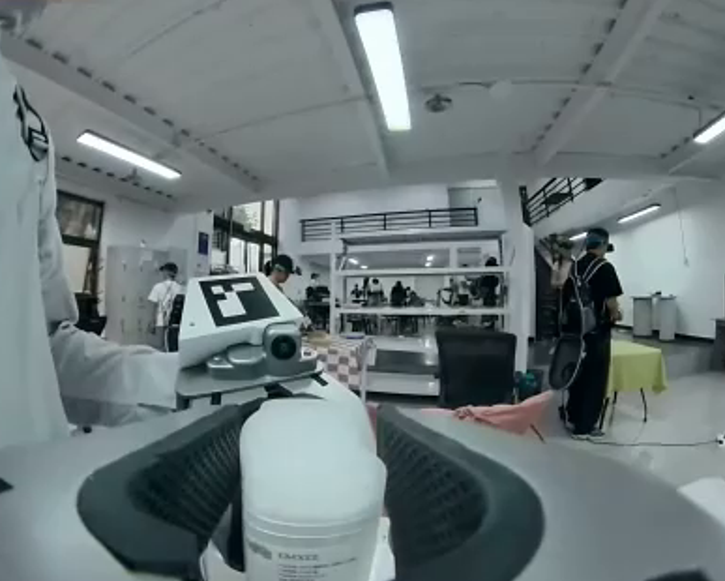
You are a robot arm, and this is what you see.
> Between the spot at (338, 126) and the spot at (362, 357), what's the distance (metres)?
2.460 metres
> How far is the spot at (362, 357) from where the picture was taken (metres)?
2.673 metres
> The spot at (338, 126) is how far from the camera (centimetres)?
283.3 centimetres
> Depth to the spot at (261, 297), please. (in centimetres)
22.2 centimetres
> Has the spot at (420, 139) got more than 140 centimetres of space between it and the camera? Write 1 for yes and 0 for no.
1
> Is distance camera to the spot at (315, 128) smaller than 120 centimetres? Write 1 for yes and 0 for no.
0
